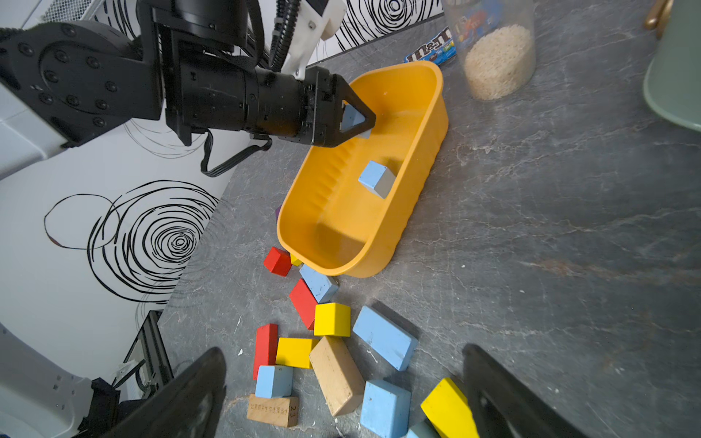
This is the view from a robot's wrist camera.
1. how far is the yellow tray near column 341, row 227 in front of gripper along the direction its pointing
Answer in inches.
The yellow tray near column 341, row 227 is 9.3 in ahead.
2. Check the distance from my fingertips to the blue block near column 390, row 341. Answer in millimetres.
152 mm in a straight line.
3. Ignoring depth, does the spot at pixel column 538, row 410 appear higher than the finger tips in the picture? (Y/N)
N.
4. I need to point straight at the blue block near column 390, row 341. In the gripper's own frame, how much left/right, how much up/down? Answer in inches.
The sideways and vertical offset from the gripper's axis to the blue block near column 390, row 341 is 1.7 in right and 4.4 in down.
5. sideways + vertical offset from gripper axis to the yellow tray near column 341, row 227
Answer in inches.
Move the gripper 0.2 in left and 2.9 in down.
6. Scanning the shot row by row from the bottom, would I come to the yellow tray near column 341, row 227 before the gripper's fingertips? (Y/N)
N.
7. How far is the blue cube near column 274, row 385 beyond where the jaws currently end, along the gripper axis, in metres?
Roughly 0.106 m.
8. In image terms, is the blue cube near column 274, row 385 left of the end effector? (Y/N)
Y
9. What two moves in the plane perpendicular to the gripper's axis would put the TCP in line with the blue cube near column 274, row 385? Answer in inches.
The in-plane displacement from the gripper axis to the blue cube near column 274, row 385 amounts to 3.1 in left and 7.7 in down.
